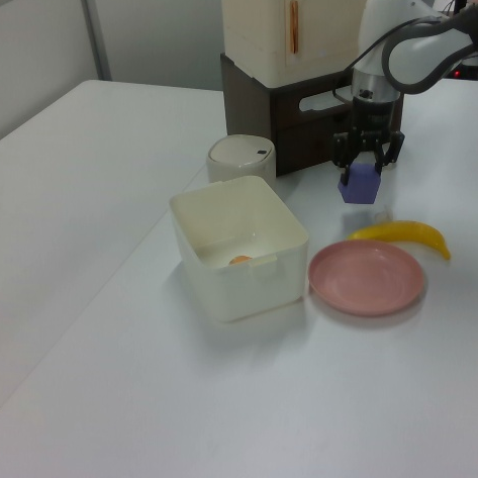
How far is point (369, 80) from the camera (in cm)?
106.4
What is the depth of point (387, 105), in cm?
110.2
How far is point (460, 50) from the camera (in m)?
0.897
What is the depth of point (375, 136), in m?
1.149
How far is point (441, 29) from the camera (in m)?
0.900
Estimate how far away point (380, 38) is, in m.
1.023
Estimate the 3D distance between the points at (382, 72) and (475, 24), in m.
0.200
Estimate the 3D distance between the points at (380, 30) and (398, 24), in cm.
3.0
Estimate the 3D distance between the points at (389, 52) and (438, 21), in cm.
10.8
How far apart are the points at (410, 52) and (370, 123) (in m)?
0.202
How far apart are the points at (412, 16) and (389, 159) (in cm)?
27.7
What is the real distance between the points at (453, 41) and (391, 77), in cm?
10.4
